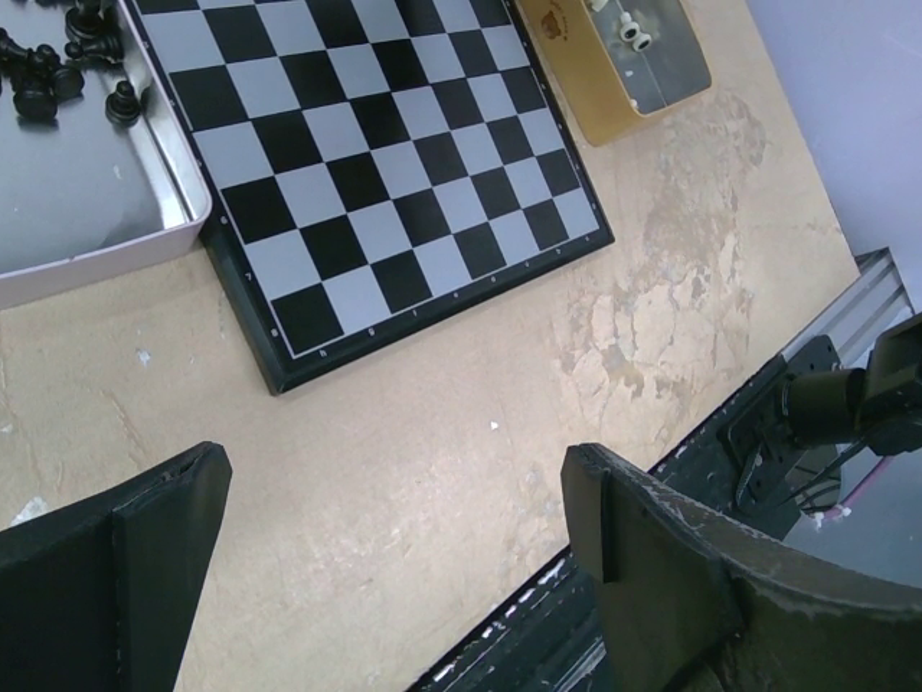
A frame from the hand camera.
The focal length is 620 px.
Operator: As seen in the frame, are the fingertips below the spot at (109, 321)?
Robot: yes
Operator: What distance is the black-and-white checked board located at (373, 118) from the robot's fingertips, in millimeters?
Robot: 281
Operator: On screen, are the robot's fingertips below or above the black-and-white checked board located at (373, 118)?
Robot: below
